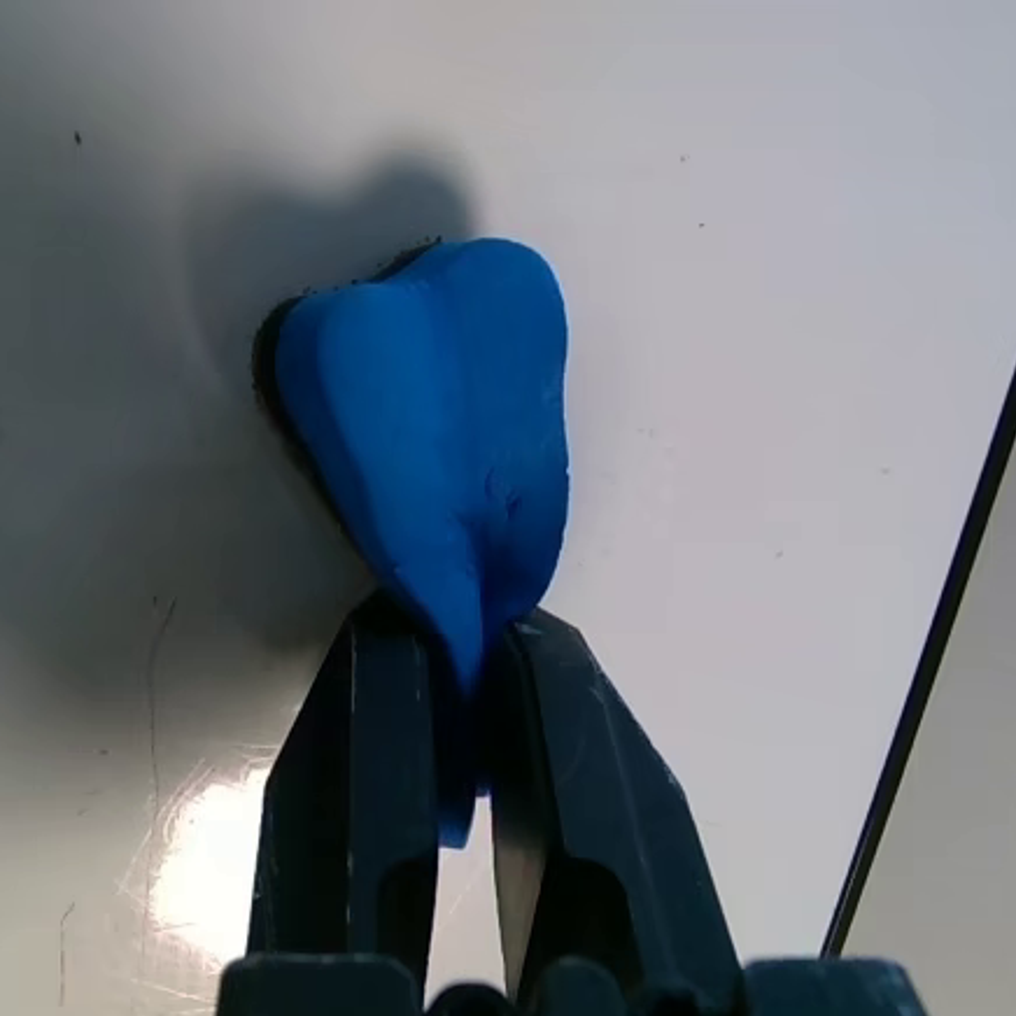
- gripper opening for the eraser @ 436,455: 3.1 centimeters
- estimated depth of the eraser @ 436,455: 10.5 centimeters
